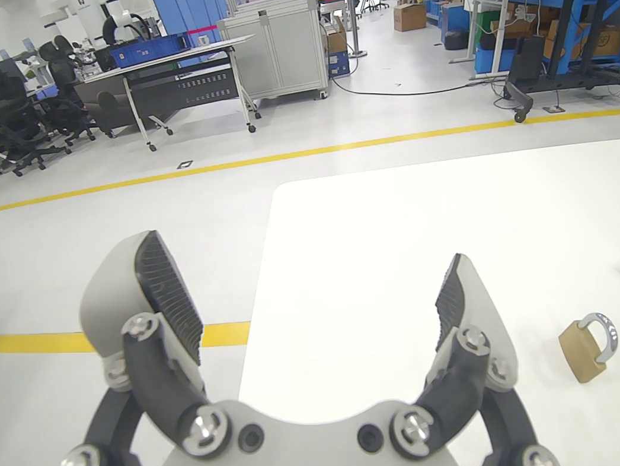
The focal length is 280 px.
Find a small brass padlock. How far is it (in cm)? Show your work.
Location: (581, 352)
Edge pixels: (578, 320), (604, 369)
Apparent size = √((604 − 578)² + (369 − 320)²) = 55 px
Physical size ≈ 4.2 cm
Depth = focal length × physical size ÷ apparent size = 280 × 4.2 ÷ 55 = 21.4 cm
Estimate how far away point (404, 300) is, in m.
0.323
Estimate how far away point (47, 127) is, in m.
3.436
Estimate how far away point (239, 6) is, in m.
2.466
